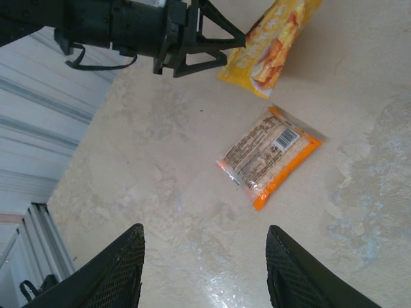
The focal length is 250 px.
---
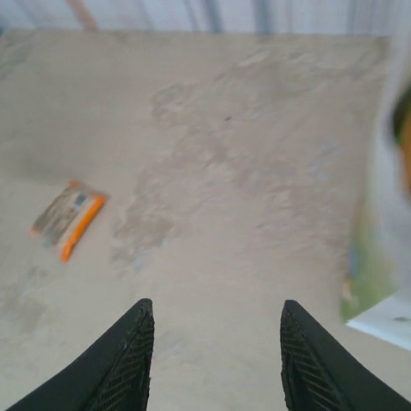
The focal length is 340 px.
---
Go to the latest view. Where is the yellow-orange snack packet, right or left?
left
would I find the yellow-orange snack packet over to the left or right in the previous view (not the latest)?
right
